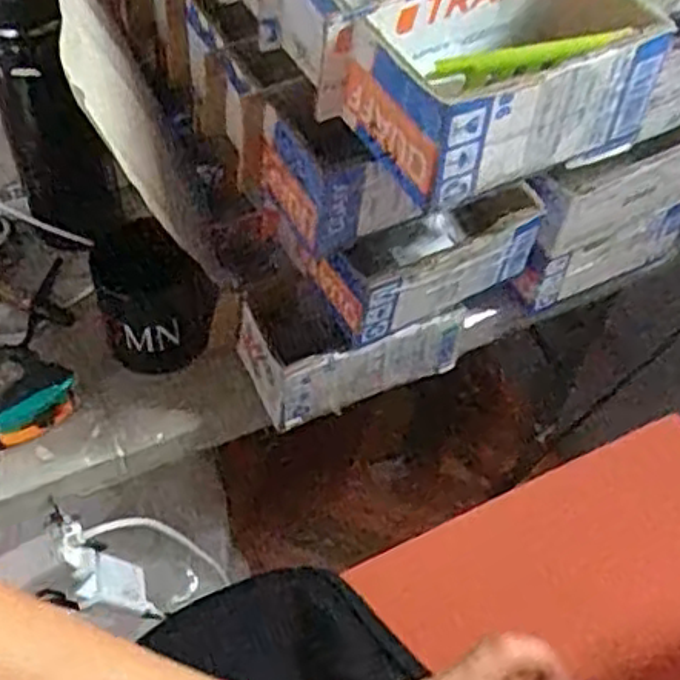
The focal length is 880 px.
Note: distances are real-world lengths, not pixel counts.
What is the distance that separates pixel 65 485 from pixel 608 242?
47.1 centimetres

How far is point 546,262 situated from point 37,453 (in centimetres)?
41.7

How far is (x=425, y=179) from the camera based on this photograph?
0.467 meters

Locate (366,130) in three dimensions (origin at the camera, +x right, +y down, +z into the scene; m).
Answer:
(0.015, -0.118, 0.496)

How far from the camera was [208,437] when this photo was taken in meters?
0.693

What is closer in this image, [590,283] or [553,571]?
[553,571]

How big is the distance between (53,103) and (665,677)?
59.1cm

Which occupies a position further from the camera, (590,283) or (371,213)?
(590,283)

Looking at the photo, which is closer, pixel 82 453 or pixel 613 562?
pixel 613 562

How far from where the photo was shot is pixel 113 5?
2.524 feet

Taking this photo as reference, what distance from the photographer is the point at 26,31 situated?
60.0cm

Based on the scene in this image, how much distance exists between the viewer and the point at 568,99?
46.5cm

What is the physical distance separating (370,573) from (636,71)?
306 mm

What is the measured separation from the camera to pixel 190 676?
0.353 metres

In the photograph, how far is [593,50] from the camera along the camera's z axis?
0.450m

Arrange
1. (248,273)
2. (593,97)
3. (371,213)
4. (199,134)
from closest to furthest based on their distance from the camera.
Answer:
1. (593,97)
2. (371,213)
3. (199,134)
4. (248,273)

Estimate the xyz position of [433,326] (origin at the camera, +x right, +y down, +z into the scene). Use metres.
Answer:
(0.069, -0.010, 0.663)

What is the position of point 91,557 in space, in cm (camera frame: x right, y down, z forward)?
(-20.8, 18.2, 73.8)

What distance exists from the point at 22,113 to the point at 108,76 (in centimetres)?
23.4

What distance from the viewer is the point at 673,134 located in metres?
0.665

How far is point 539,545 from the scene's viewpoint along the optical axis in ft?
1.593

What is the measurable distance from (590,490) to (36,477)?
392 mm

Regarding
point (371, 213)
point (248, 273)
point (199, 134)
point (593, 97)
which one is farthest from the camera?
point (248, 273)
